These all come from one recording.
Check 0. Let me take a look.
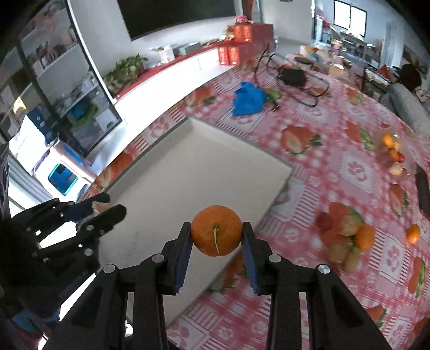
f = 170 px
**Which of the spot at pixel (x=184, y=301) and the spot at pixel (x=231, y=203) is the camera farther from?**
spot at pixel (x=231, y=203)

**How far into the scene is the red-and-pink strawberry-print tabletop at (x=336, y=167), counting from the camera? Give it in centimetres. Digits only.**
23.0

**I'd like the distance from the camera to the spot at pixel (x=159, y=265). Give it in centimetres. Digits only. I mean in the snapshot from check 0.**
7.1

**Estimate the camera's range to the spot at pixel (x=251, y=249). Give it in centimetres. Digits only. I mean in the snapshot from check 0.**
8.6

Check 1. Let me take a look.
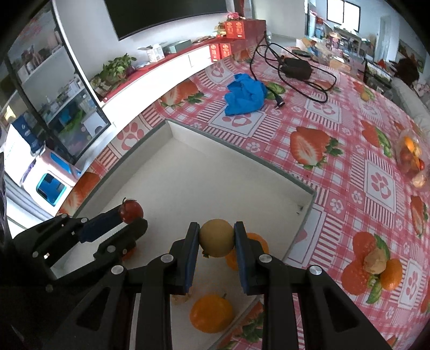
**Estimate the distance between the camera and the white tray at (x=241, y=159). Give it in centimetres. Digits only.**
17.3

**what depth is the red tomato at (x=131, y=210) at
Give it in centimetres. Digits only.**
13.4

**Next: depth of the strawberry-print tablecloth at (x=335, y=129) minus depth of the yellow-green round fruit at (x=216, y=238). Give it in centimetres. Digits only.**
10.7

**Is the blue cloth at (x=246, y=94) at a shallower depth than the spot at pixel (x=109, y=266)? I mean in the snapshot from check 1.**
Nope.

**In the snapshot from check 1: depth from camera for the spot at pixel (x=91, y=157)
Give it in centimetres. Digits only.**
111.5

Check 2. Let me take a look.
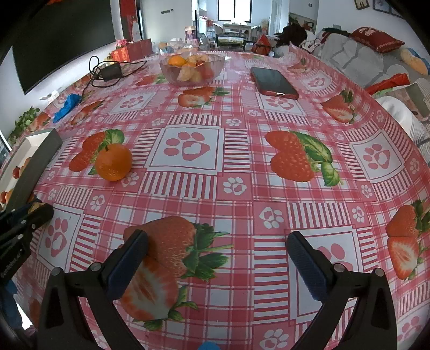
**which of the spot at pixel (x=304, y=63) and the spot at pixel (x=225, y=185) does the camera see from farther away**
spot at pixel (x=304, y=63)

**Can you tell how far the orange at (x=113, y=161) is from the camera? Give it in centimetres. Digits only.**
12.3

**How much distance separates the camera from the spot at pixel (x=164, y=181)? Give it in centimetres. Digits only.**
14.0

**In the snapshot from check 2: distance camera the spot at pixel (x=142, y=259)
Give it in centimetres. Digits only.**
10.0

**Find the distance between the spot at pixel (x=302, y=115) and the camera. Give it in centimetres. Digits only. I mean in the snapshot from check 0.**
30.5

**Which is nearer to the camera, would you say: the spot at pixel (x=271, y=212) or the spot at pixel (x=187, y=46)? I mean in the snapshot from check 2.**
spot at pixel (x=271, y=212)

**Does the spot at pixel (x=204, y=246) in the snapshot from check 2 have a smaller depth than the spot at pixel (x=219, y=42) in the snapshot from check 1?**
Yep.

